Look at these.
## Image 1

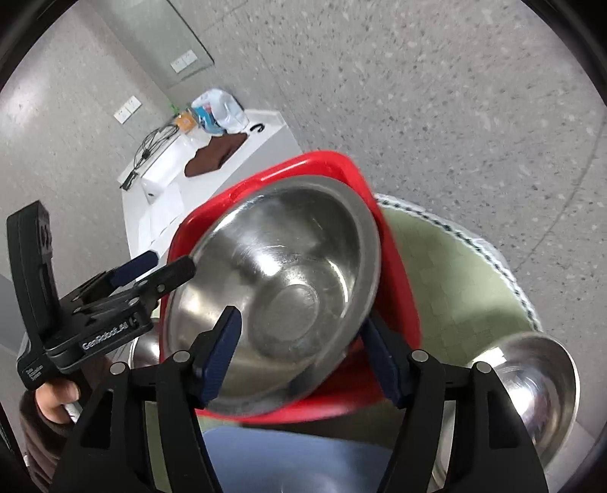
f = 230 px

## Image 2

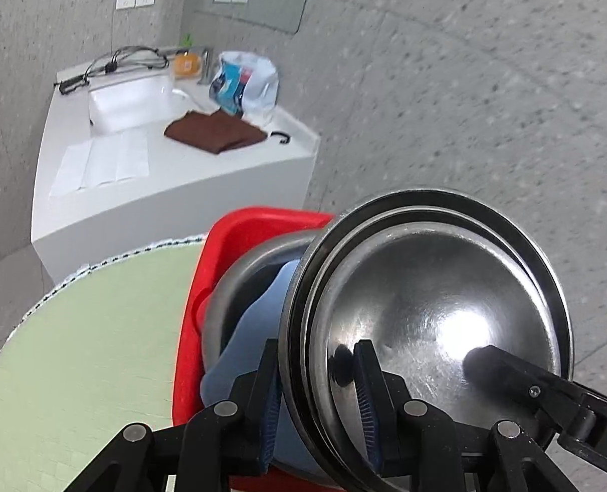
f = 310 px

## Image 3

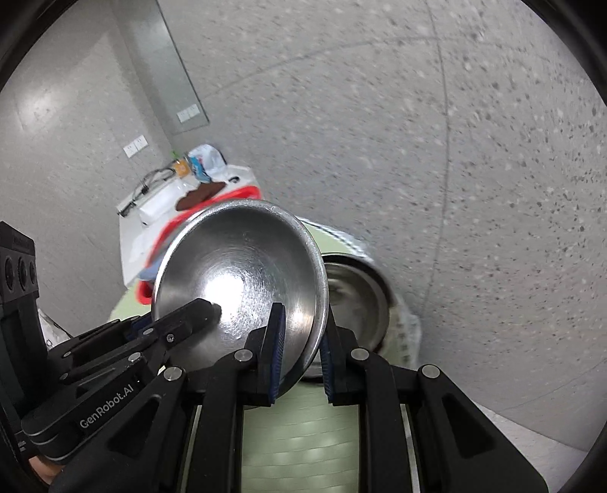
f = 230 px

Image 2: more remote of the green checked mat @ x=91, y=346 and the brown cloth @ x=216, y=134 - The brown cloth.
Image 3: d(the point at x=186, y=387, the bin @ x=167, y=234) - 39.5cm.
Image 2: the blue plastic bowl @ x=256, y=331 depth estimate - 18.4cm.
